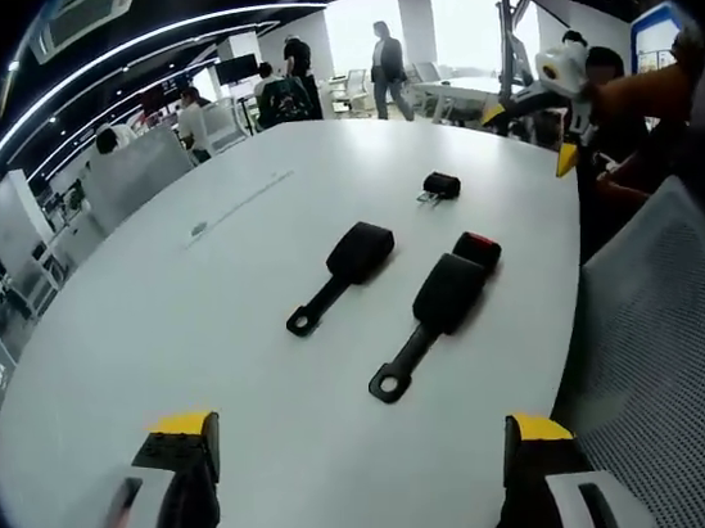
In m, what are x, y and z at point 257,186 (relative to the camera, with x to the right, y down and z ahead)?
(-0.202, -0.167, 0.541)

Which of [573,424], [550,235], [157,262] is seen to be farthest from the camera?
[157,262]

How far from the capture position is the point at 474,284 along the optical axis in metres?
0.24

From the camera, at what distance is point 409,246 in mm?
333

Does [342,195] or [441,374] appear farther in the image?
[342,195]

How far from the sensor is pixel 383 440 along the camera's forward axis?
179 millimetres

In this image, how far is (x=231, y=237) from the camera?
1.365ft

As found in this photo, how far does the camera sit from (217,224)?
0.46 metres

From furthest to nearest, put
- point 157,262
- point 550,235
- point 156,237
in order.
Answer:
point 156,237, point 157,262, point 550,235

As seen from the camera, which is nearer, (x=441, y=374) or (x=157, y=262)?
(x=441, y=374)

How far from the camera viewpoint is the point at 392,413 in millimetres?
194

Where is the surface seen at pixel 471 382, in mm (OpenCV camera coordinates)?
(102, 99, 200)

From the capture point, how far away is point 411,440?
0.574 feet

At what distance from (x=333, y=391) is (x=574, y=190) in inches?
21.65

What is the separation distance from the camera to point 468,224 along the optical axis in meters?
0.35

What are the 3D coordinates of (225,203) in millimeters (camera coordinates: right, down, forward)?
(-265, -130, 516)

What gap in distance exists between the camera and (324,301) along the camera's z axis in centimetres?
28.5

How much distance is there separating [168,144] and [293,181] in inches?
29.82

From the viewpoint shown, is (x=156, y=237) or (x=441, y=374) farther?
(x=156, y=237)

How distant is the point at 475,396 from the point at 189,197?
73.0 cm

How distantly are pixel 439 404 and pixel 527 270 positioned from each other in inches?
7.57

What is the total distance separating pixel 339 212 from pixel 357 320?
7.82 inches

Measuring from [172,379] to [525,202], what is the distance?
556mm
